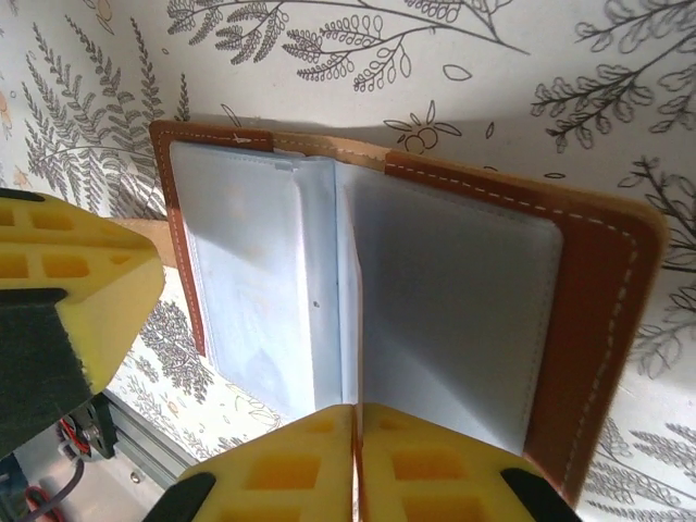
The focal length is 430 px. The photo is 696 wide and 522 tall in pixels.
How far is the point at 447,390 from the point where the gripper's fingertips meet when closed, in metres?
0.03

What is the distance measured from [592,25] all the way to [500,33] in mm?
16

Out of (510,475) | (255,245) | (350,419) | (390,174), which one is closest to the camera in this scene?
(510,475)

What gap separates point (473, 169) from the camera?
0.317 ft

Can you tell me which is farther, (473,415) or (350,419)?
(473,415)

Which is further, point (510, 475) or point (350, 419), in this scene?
point (350, 419)

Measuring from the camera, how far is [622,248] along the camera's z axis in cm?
8.4

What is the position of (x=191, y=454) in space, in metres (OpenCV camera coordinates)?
(-0.099, 0.121, 0.263)

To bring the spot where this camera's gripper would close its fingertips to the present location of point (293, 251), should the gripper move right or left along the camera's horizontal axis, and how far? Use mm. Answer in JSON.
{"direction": "left", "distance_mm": 18}

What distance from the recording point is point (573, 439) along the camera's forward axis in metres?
0.10

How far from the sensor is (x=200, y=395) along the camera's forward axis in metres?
0.22

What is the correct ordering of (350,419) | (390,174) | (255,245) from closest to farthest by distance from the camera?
(350,419), (390,174), (255,245)

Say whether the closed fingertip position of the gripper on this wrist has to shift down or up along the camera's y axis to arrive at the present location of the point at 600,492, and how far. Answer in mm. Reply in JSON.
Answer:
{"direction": "down", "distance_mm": 26}

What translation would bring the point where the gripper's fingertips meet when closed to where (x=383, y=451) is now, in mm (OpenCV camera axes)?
(4, -5, -24)

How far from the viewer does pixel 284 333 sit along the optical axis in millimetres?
140

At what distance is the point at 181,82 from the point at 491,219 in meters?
0.11

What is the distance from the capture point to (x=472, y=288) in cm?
10.0

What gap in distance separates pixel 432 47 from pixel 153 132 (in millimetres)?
112

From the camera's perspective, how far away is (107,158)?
0.19m

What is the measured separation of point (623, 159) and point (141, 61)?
152mm

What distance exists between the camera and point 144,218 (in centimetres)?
18.8

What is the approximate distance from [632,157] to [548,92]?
0.02 metres

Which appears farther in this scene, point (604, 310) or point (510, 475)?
point (604, 310)

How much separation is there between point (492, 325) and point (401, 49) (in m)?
0.07

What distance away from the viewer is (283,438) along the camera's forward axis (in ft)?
0.24

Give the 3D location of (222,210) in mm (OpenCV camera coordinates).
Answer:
(-42, -16, 138)

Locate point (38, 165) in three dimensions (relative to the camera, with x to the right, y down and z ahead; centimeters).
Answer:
(-17.1, -5.2, 22.9)
